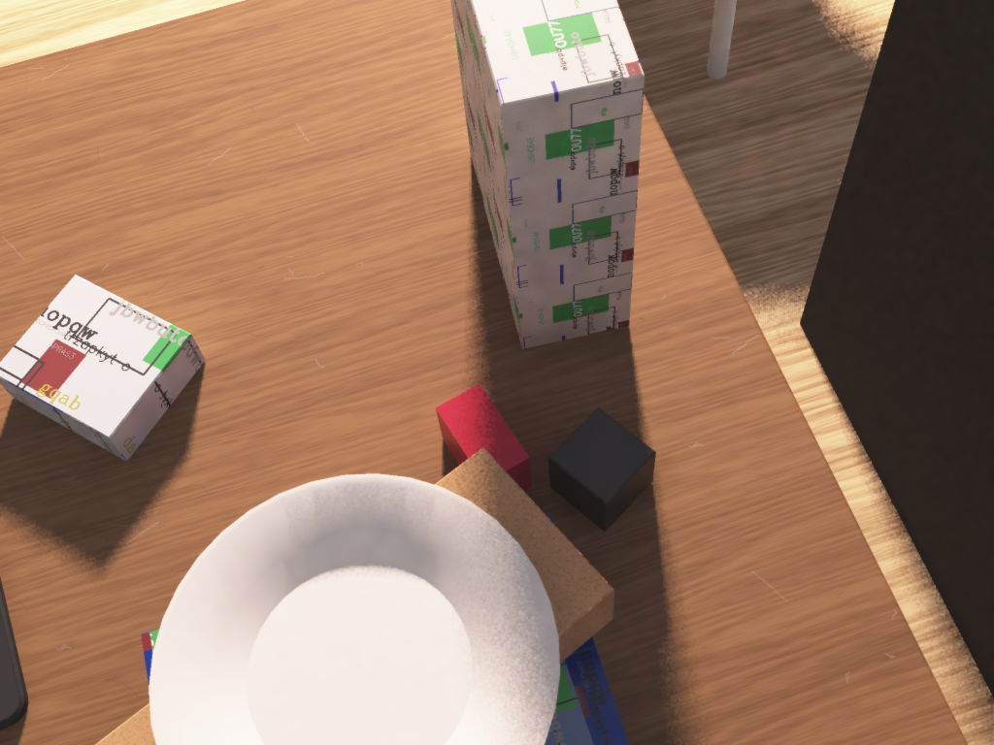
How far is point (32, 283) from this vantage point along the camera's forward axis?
746 mm

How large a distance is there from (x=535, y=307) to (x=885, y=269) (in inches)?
27.98

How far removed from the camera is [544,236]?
611 millimetres

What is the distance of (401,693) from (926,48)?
0.785 metres

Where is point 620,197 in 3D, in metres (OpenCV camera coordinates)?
(0.059, -0.084, 0.597)

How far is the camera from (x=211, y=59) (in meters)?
0.824

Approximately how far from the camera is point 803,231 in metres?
1.628

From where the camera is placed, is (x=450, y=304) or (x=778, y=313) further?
(x=778, y=313)

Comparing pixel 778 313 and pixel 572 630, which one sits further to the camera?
pixel 778 313

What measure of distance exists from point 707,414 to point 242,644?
281 mm

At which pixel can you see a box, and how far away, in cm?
(555, 155), 55.8 cm

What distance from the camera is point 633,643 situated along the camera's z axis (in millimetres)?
618

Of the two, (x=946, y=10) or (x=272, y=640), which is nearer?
(x=272, y=640)

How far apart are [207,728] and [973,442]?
35.26 inches

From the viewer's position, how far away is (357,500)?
1.813ft

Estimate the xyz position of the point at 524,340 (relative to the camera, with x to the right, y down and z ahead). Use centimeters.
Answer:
(1.5, -1.8, 69.5)

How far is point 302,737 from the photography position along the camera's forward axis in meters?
0.515

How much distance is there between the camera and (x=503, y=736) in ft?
1.644
